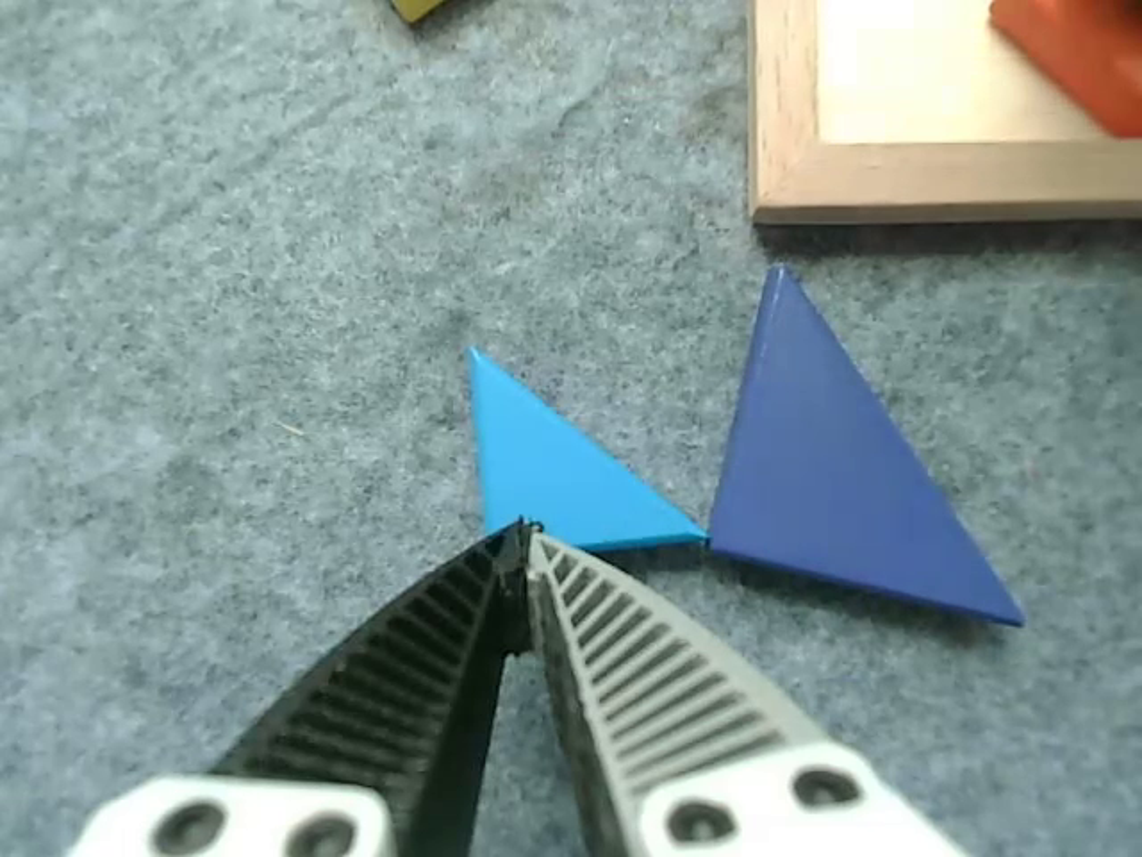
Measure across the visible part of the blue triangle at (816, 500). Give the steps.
Physical size ≈ 3.0 cm
Edges: (738, 554), (905, 441)
Size in the image = √((905 - 738)² + (554 - 441)²) = 202 px
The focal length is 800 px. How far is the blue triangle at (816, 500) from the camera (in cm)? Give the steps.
Depth = focal length · physical size / size in the image = 800 · 3.0 / 202 = 11.9 cm
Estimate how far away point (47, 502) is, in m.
0.14
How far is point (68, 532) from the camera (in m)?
0.14
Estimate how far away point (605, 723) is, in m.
0.08
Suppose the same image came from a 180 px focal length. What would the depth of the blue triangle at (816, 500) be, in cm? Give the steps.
Depth = focal length · physical size / size in the image = 180 · 3.0 / 202 = 2.7 cm
